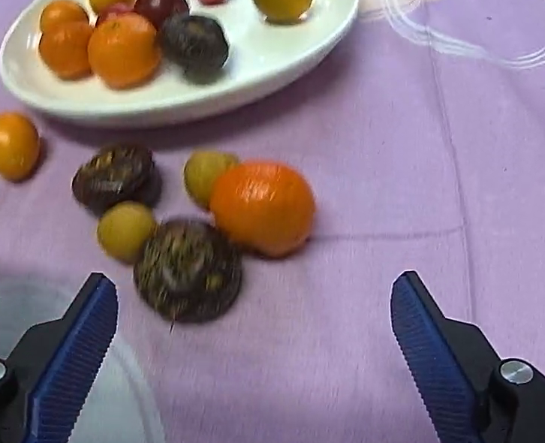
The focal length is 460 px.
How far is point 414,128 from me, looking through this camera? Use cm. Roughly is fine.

24 cm

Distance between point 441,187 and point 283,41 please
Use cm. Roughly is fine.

15 cm

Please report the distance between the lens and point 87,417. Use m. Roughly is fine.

0.16 m

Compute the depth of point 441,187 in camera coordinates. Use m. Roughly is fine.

0.21 m

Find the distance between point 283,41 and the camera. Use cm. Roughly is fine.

29 cm

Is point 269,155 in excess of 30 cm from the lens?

Nope

